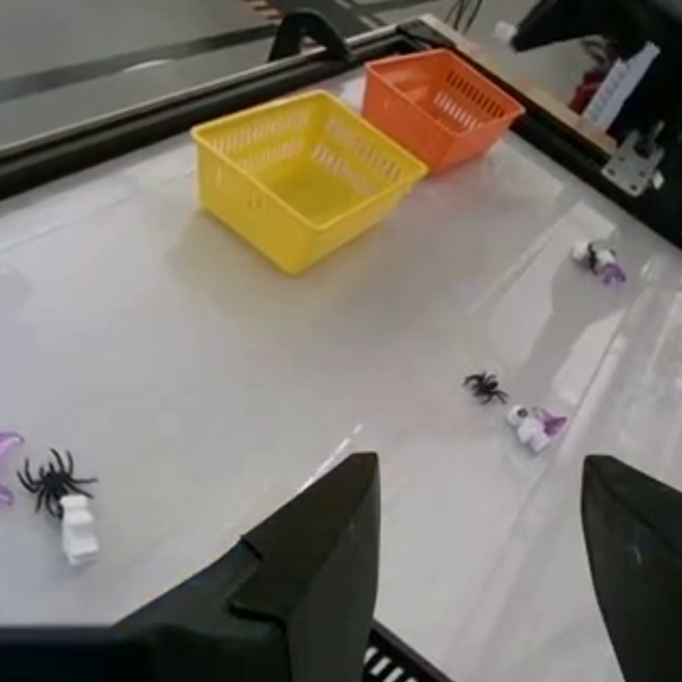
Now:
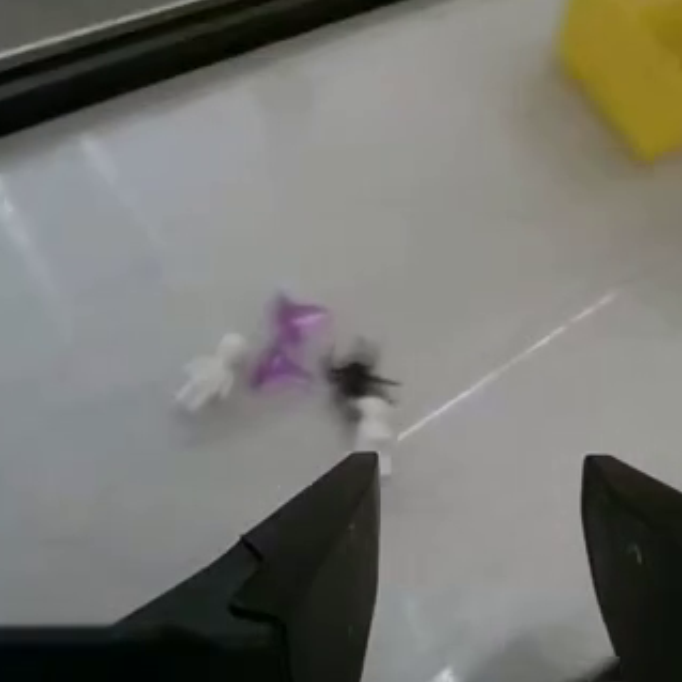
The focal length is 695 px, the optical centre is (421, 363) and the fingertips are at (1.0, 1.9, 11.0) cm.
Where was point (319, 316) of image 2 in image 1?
[13, 439]
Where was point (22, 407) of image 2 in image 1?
out of view
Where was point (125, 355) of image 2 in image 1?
out of view
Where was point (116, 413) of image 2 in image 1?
out of view
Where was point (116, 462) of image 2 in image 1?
out of view
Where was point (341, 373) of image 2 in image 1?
[39, 483]
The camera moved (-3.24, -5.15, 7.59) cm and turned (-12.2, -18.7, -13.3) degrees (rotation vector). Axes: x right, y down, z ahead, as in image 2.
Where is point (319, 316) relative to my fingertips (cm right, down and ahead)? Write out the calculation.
Same point in image 1: (13, 439)
Lens distortion: small
Without the rotation = (13, 439) rotated by (12.2, 18.7, 13.3) degrees = (284, 229)
Parallax in y = 229 - 316 = -87 px
Pixels from centre = 229 - 363 = -134 px
Depth = (focal length * move down - pixels from centre * move ahead) / parallax = (695 * (-5.15) - (-134) * 7.59) / (-87) = (-3579.25 - (-1017.06)) / (-87) = -2562.19 / (-87) = 29.5 cm
Right of the camera = (x - centre x) * depth / focal length = (319 - 421) * 29.5 / 695 = -4.3 cm
Down from the camera = (y - centre y) * depth / focal length = (316 - 363) * 29.5 / 695 = -2.0 cm
From the fingertips = (right, down, depth) - fingertips = (-4.3, -2.0, 29.5) - (1.0, 1.9, 11.0) = (-5.3, -3.9, 18.5) cm
Would the fingertips close on that exact spot? no
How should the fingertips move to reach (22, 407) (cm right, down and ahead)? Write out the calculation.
Same point in image 1: out of view, so can't triangulate
Depth by eye ~ 24.7 cm
Right of the camera = (x - centre x) * depth / focal length = (22 - 421) * 24.7 / 695 = -14.2 cm
Down from the camera = (y - centre y) * depth / focal length = (407 - 363) * 24.7 / 695 = 1.6 cm
From the fingertips = (right, down, depth) - fingertips = (-14.2, 1.6, 24.7) - (1.0, 1.9, 11.0) = (-15.2, -0.3, 13.7) cm
Would the fingertips close on that exact spot? no
